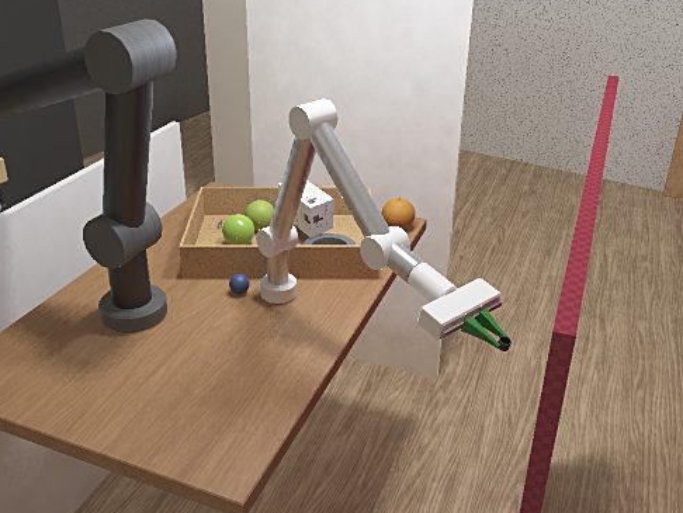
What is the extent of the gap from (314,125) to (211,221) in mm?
627

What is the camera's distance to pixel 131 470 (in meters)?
1.000

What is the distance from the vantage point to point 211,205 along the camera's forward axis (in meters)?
1.684

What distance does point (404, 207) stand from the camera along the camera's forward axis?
1.608 m

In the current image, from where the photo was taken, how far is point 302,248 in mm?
1413

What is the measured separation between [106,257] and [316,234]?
1.629 ft

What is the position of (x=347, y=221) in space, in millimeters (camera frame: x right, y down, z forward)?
(15, -83, 1677)

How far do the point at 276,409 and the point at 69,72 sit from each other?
617mm

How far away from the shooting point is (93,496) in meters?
1.790

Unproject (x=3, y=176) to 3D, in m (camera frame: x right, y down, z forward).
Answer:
(-0.688, -0.163, 1.406)

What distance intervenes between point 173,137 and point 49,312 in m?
0.673

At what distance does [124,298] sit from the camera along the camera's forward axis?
126.2cm

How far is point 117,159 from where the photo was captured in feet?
3.667

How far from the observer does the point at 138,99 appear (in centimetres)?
106.6

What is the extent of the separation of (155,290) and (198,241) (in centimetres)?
26.6

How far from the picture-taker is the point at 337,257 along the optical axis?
1.426 meters

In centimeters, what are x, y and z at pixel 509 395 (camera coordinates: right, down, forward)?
(50.2, 41.6, 217.9)

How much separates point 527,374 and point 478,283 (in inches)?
51.20
